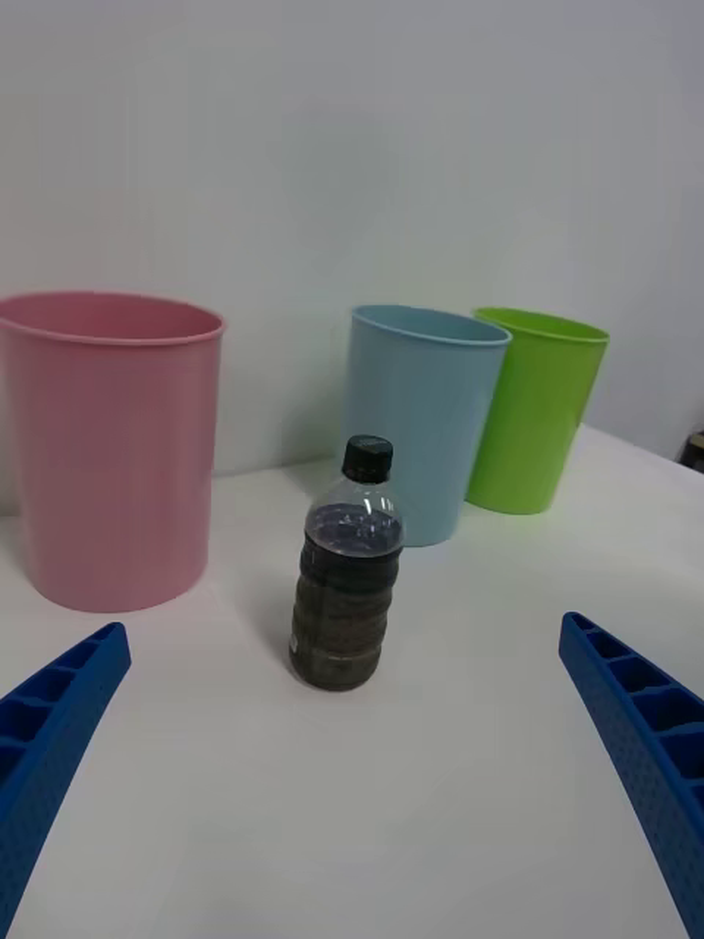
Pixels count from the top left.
Prompt: What's the as-the-crow-flies distance from the light blue bin @ [423, 418] to the small PET bottle @ [345, 590]?
Response: 224 mm

Prompt: Compute the depth of the light blue bin @ [423, 418] in camera coordinates.
Response: 546 mm

Prompt: check: width of the small PET bottle @ [345, 590] < 30 mm?
Response: no

Prompt: hey which is further back, the small PET bottle @ [345, 590] or the bright green bin @ [536, 407]
Response: the bright green bin

Prompt: What is the distance between the camera and the pink bin @ [107, 443]?
Response: 394 mm

Prompt: Can you estimate how far the bright green bin @ [536, 407] is from the pink bin @ [107, 443]?
Response: 457 mm

